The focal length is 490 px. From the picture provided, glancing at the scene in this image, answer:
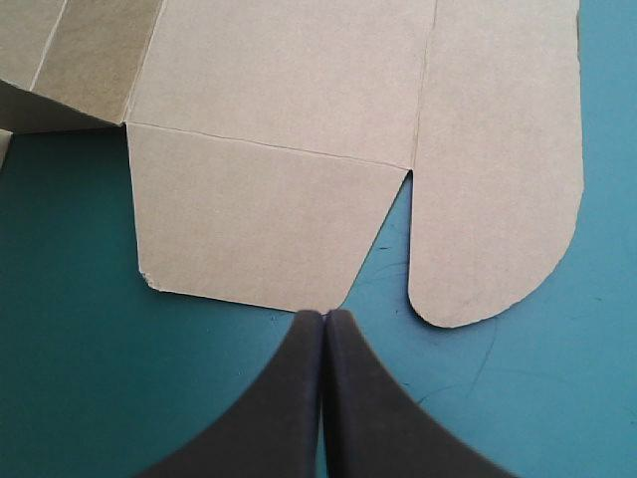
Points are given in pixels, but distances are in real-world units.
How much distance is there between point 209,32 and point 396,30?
12.3cm

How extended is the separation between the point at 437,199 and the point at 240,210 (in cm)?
11.9

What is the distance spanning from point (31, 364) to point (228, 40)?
230 mm

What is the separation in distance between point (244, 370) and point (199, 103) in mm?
166

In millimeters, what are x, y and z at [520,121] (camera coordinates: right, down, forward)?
(127, -59, 309)

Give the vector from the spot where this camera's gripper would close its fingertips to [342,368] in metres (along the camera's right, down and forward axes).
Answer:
(0.003, -0.004, -0.032)

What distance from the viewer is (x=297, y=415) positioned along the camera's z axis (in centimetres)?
7.5

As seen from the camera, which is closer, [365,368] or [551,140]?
[365,368]

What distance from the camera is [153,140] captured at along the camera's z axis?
0.31 meters

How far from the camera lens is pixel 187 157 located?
30.5 cm

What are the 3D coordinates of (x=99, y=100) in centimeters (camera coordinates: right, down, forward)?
(-12.8, -6.8, 28.9)

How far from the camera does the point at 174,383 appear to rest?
0.28 metres

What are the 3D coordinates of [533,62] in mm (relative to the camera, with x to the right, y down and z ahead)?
(141, -100, 322)

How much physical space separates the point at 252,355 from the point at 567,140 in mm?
228

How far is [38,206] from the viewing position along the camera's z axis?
31.4 cm

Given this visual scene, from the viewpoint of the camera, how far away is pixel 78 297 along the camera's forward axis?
295mm

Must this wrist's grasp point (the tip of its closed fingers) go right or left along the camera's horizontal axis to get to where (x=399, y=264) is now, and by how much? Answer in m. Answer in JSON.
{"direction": "right", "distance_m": 0.047}

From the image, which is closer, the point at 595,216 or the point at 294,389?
the point at 294,389

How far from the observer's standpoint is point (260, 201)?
0.978 feet

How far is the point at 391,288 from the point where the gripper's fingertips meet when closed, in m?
0.17

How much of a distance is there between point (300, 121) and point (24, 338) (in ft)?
0.68

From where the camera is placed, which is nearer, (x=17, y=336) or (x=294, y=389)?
(x=294, y=389)

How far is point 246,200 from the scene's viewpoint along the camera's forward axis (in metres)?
0.30

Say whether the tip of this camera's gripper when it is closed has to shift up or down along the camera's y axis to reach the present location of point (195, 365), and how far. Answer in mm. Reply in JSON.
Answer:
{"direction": "down", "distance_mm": 52}

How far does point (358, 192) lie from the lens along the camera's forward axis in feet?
0.97
